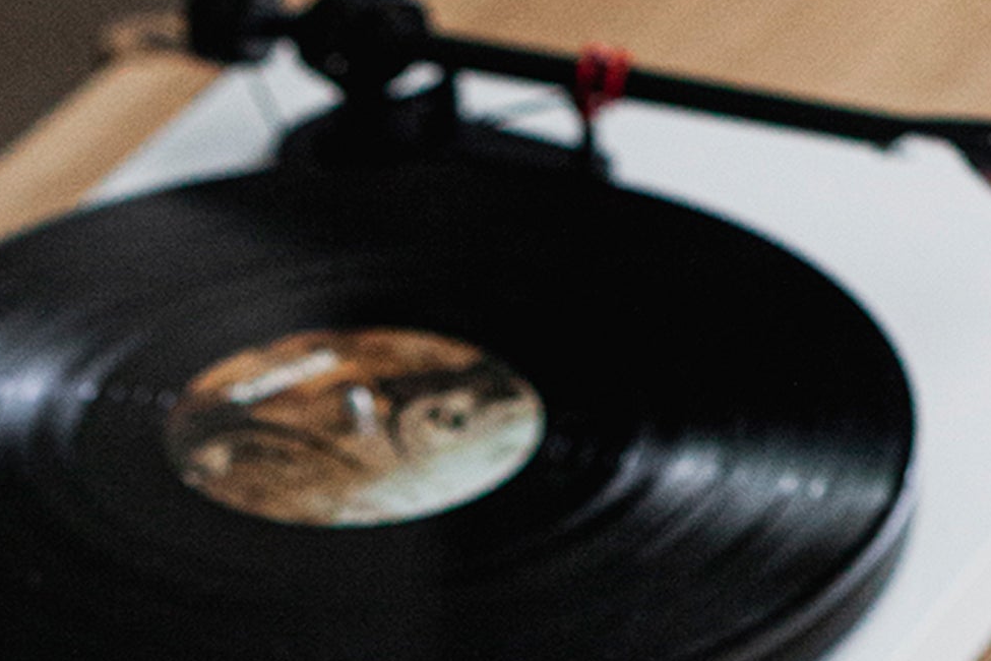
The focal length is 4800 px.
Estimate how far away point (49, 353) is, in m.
1.325
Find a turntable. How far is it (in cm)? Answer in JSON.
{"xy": [422, 518], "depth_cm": 125.5}
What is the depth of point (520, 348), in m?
1.318
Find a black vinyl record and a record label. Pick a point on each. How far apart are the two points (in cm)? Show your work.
Black vinyl record: at (359, 486), depth: about 127.2 cm
Record label: at (352, 426), depth: about 129.4 cm
Difference in the image plane: about 1.8 cm
Depth difference = 129.4 - 127.2 = 2.2 cm
Total distance = sqrt(difference in the image plane^2 + depth difference^2) = sqrt(1.8^2 + 2.2^2) = 2.8 cm
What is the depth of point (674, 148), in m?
1.484
